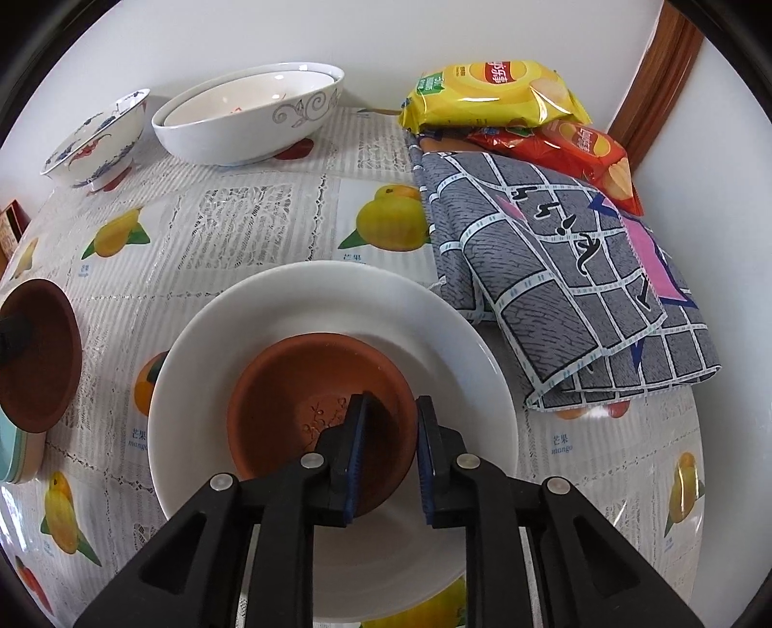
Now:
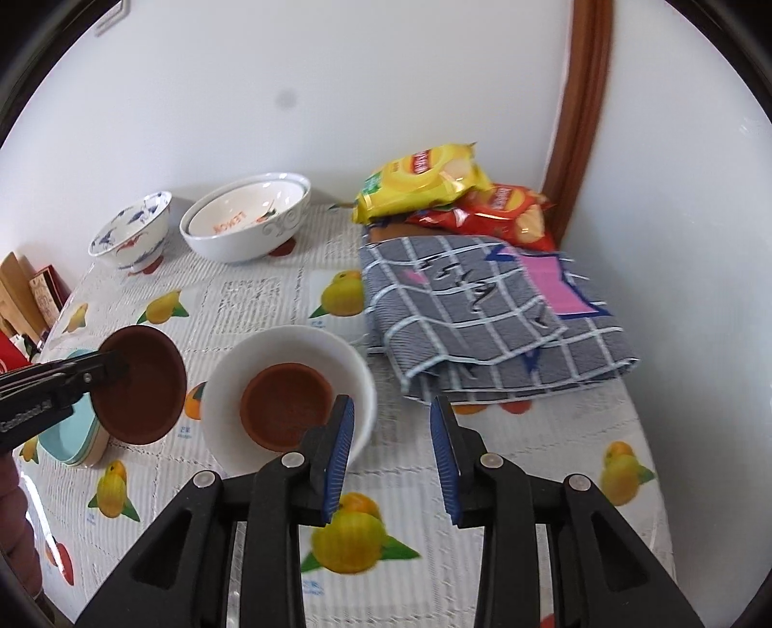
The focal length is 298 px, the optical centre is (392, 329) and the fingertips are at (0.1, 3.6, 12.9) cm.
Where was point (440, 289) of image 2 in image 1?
[542, 233]
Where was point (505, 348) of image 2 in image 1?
[620, 332]
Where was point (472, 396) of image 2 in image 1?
[583, 396]
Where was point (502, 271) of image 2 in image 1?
[603, 226]
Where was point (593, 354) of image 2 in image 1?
[688, 353]
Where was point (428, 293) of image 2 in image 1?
[533, 236]
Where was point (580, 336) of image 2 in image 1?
[676, 328]
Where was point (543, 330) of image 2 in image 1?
[647, 313]
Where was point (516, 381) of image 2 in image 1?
[624, 377]
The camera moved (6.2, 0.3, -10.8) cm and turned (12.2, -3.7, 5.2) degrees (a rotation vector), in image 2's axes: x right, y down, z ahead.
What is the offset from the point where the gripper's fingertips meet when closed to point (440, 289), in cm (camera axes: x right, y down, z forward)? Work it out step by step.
In image 1: (542, 233)
Lens distortion: too large to triangulate
Estimated depth ≈ 28.8 cm
Right of the camera = (x - centre x) × depth / focal length = (440 - 392) × 28.8 / 298 = 4.6 cm
Down from the camera = (y - centre y) × depth / focal length = (289 - 329) × 28.8 / 298 = -3.9 cm
From the fingertips = (right, down, depth) - fingertips = (4.6, -3.9, 28.8) - (0.1, 3.6, 12.9) = (4.5, -7.5, 15.9) cm
Would closing now pinch that exact spot? no
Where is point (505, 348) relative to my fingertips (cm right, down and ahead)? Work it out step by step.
In image 1: (620, 332)
Lens distortion: too large to triangulate
Estimated depth ≈ 25.0 cm
Right of the camera ≈ 10.1 cm
Down from the camera ≈ 1.7 cm
From the fingertips = (right, down, depth) - fingertips = (10.1, 1.7, 25.0) - (0.1, 3.6, 12.9) = (10.0, -1.9, 12.1) cm
Would closing now pinch that exact spot? no
